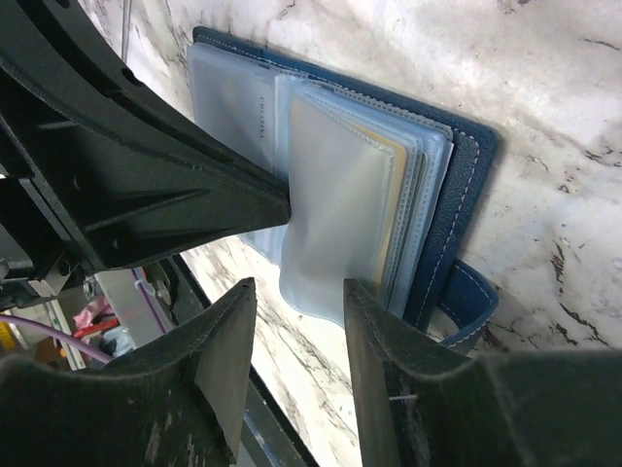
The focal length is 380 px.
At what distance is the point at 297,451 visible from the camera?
0.30 meters

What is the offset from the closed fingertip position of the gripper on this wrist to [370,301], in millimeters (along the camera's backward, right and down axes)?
(34, 23, 0)

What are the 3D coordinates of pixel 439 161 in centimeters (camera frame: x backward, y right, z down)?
(-10.5, 3.5, -2.1)

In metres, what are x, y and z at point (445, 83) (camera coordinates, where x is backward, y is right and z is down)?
(-0.105, 0.036, -0.042)

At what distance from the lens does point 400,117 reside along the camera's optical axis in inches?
4.46

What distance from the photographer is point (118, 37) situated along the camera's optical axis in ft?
0.91

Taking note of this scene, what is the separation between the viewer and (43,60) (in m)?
0.11

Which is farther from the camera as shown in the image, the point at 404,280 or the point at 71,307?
the point at 71,307

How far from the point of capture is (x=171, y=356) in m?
0.08

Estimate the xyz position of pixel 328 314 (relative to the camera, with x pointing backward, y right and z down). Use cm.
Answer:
(-17.3, 0.6, 3.6)

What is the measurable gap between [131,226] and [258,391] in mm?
219

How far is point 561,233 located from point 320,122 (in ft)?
0.26

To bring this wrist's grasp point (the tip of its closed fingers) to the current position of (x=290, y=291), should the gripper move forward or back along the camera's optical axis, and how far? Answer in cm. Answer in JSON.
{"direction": "forward", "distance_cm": 3.5}

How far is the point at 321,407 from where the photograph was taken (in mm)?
236

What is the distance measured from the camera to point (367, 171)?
12.1 cm

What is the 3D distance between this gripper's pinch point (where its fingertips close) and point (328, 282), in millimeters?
18

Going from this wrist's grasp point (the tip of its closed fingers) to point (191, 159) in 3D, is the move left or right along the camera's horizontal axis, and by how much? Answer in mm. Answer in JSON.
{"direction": "left", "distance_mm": 39}

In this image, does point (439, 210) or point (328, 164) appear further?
point (328, 164)

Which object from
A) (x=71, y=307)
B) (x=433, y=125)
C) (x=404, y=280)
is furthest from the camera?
(x=71, y=307)

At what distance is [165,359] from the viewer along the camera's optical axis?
7.3 cm

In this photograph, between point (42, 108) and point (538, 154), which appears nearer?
point (538, 154)

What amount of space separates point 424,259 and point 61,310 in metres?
2.62

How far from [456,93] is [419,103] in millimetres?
12

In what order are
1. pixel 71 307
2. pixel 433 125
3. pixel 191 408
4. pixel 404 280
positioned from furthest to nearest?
pixel 71 307
pixel 404 280
pixel 433 125
pixel 191 408

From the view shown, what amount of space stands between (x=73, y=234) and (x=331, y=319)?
11.1cm

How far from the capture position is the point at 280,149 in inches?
6.13

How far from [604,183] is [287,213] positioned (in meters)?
0.11
